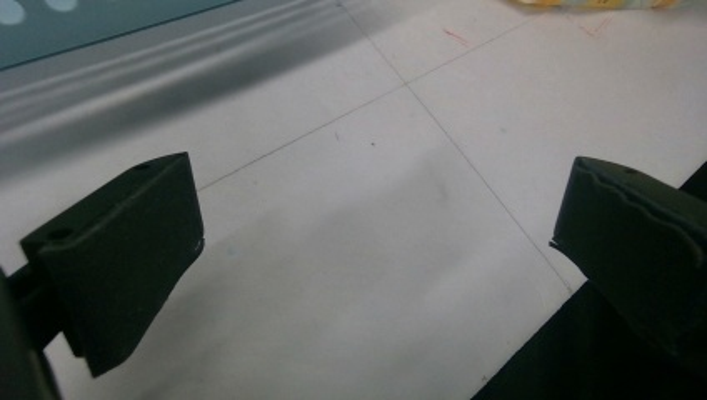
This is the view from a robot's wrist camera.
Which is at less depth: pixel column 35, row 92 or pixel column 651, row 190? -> Pixel column 651, row 190
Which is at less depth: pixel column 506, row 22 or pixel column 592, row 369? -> Pixel column 592, row 369
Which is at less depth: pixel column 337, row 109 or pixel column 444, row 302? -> Pixel column 444, row 302
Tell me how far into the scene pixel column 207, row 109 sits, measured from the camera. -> Roughly 13.7 cm
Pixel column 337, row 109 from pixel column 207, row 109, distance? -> Roughly 5.0 cm
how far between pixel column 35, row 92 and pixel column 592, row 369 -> Roughly 22.0 cm
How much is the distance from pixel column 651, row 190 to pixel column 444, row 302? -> Roughly 7.6 cm
